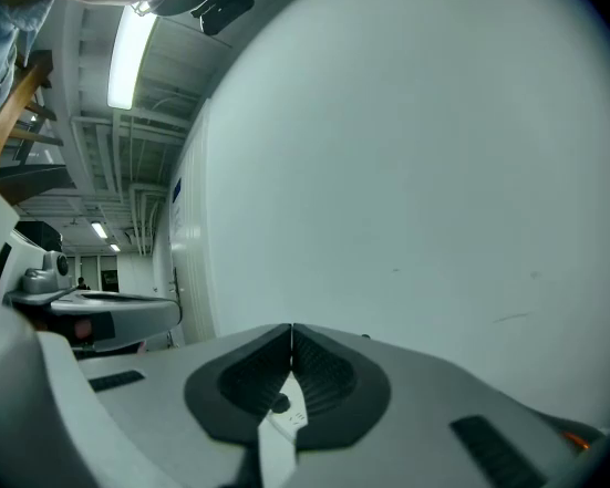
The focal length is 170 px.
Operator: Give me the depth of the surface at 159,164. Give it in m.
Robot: Roughly 1.304 meters.
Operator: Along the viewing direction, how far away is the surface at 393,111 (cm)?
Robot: Close to 19.2 centimeters.
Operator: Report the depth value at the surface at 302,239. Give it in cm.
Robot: The depth is 30.6 centimeters.
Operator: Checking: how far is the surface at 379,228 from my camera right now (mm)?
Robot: 220 millimeters, roughly.
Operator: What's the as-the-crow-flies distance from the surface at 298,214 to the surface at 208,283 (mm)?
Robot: They're about 520 millimeters apart.
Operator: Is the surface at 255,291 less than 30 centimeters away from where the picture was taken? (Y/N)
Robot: N.
